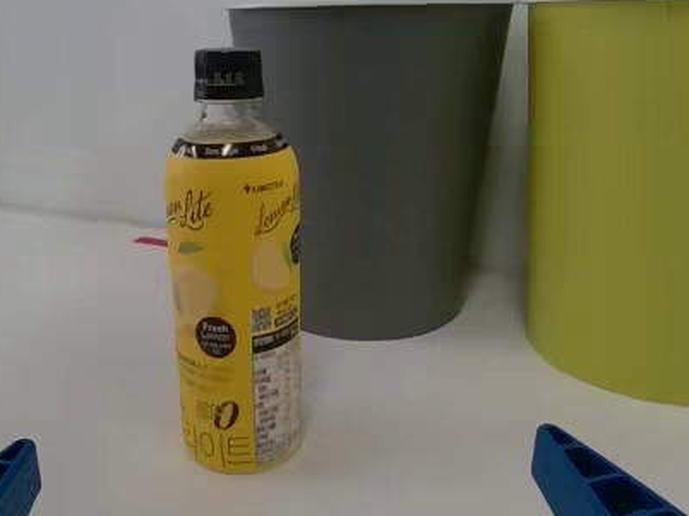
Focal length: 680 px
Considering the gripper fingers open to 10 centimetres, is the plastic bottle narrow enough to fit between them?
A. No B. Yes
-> B.
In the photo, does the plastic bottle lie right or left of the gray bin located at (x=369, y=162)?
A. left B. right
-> A.
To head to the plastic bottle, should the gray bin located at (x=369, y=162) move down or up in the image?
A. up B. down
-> B.
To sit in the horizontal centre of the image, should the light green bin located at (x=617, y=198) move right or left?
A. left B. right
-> A.
